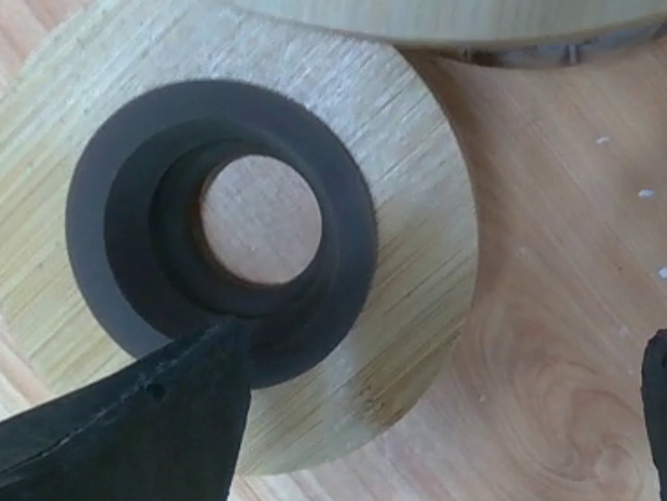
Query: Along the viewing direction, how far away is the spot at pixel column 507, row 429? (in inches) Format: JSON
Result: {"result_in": 6.9}
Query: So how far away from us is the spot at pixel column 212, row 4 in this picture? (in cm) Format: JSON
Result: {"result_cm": 14.9}
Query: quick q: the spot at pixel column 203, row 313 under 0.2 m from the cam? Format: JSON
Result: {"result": true}
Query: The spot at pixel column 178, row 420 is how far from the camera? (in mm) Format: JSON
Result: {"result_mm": 120}
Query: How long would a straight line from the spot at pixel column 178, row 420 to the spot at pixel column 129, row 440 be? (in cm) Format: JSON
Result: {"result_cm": 1.6}
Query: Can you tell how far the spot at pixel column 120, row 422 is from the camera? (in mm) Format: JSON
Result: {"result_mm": 102}
